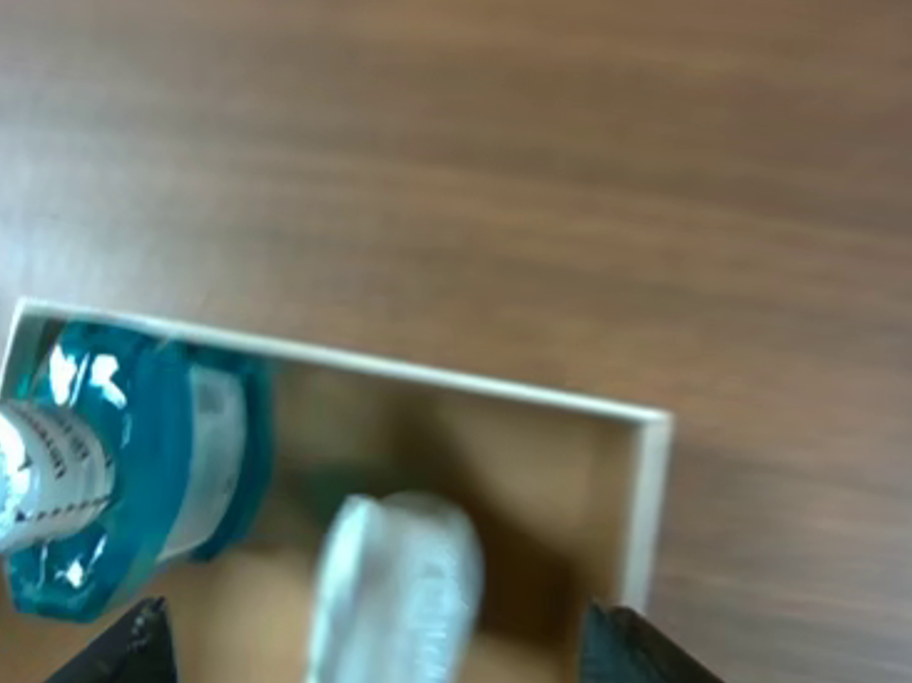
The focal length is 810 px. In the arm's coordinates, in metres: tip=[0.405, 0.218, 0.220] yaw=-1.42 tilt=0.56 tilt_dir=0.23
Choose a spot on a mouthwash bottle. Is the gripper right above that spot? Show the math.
Mouthwash bottle: pixel (93, 479)
Going straight down, the gripper lands at: (430, 507)
Offset right in the picture ~ -0.071 m
Offset up in the picture ~ 0.016 m
Picture right, in the arm's axes = (cos(yaw), sin(yaw)) = (cos(-1.42), sin(-1.42)) = (0.150, -0.989)
Picture up, in the arm's axes = (-sin(yaw), cos(yaw)) = (0.989, 0.150)
Move = offset right * picture right + offset up * picture up = -0.071 * (0.150, -0.989) + 0.016 * (0.989, 0.150) = (0.005, 0.073) m
Target = tip + move = (0.405, 0.218) + (0.005, 0.073) = (0.410, 0.291) m
Length of the move = sqrt(0.005**2 + 0.073**2) = 0.073 m
Lined up (within 0.02 m)? 0.073 >= 0.02, so no
